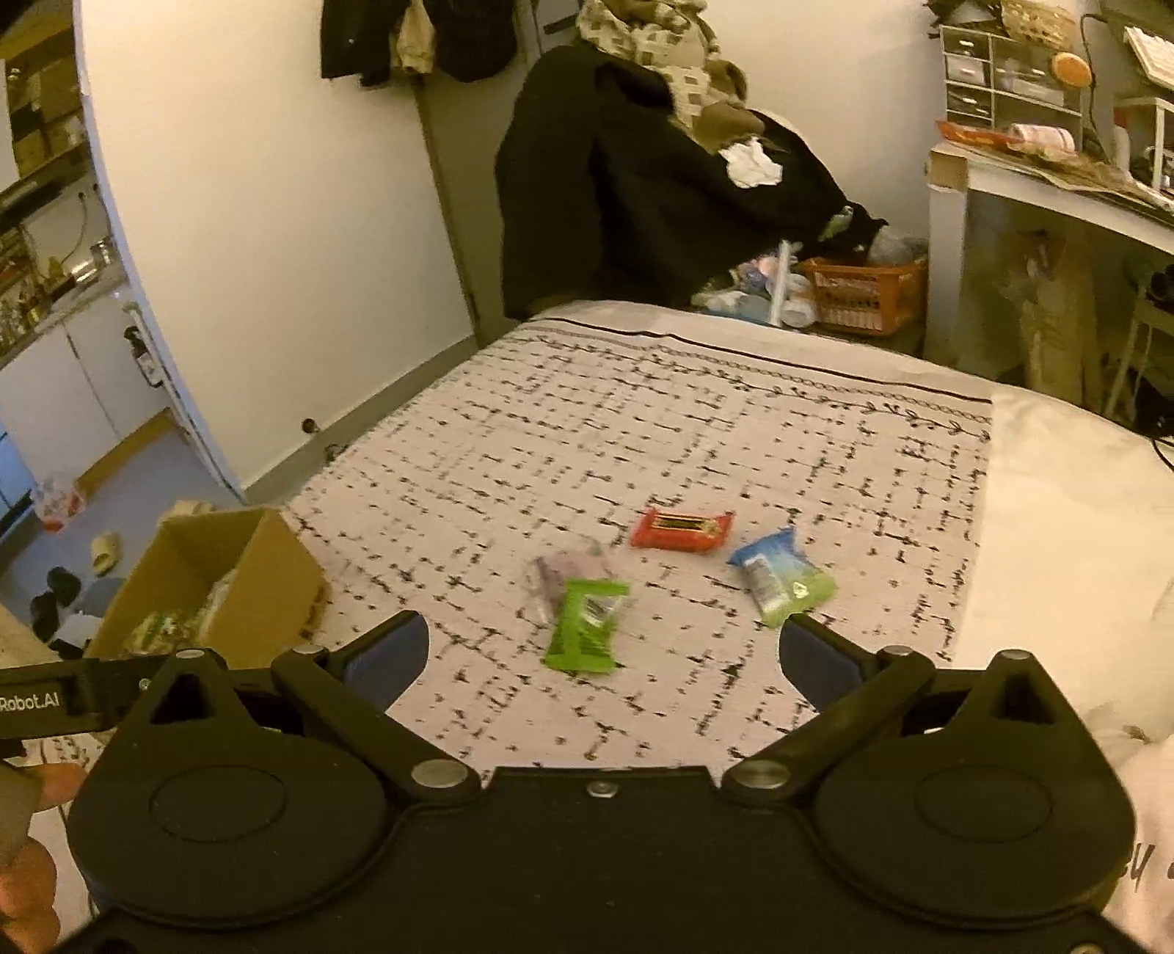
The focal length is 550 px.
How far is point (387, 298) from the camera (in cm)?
146.3
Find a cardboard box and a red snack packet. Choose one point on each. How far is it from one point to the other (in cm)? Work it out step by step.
Cardboard box: at (266, 614), depth ≈ 31.6 cm
Red snack packet: at (662, 531), depth ≈ 37.2 cm
Offset across the image ≈ 27.5 cm
Depth offset = 37.2 - 31.6 = 5.6 cm
Total distance = √(offset across the image² + depth offset²) = √(27.5² + 5.6²) = 28.1 cm
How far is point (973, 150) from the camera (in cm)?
41.6
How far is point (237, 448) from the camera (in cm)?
122.2
